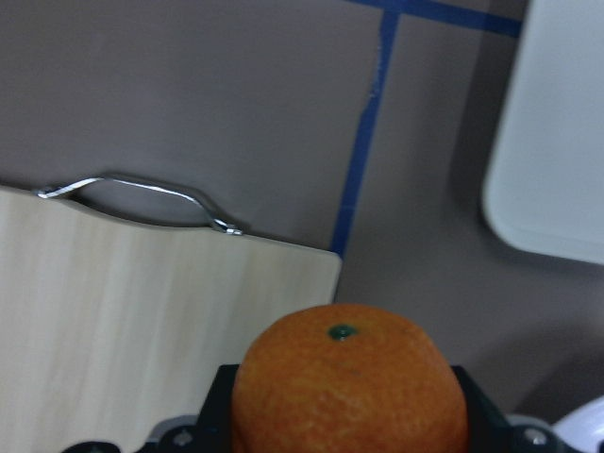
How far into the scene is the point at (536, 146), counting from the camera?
10 in
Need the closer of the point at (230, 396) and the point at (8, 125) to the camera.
the point at (230, 396)
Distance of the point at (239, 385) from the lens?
5 in
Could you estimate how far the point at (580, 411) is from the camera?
10 in
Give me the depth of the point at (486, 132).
10 in
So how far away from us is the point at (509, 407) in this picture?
11 in
